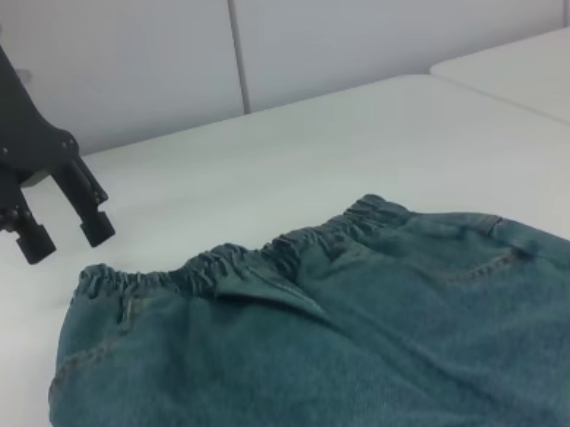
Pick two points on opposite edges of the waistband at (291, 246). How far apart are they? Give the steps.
True size ≈ 22.6 cm
Edges: (110, 293), (416, 214)
Size in the image = sqrt((416 - 110)^2 + (293 - 214)^2) = 316 px
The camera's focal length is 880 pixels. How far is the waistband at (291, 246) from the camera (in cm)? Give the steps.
Distance = focal length * true size / size in the image = 880 * 22.6 / 316 = 62.9 cm
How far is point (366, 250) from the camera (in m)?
0.603
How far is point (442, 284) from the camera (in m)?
0.549
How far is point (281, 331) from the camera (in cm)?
52.9
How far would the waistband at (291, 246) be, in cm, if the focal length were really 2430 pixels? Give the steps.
Distance = focal length * true size / size in the image = 2430 * 22.6 / 316 = 173.8 cm
